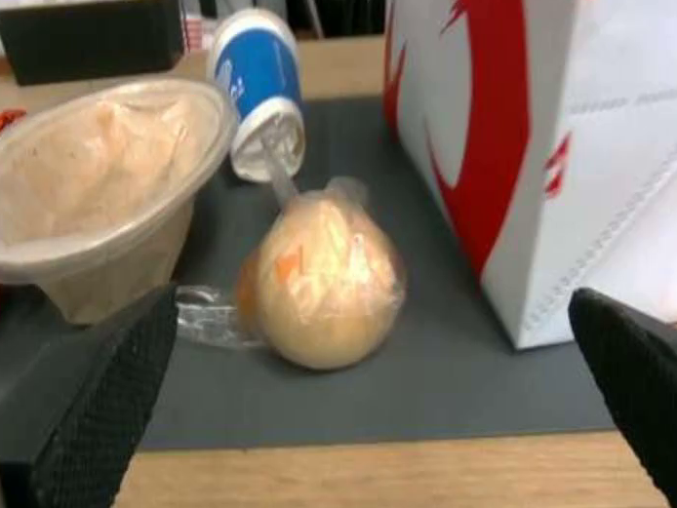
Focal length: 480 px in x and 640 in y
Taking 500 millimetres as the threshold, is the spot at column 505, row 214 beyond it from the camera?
No
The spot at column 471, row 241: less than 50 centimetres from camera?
Yes
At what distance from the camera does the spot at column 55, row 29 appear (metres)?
0.661 metres
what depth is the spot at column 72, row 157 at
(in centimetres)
34.5 centimetres
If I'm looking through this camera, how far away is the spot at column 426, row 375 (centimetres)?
23.8 centimetres
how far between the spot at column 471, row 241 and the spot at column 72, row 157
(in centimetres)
28.5 centimetres
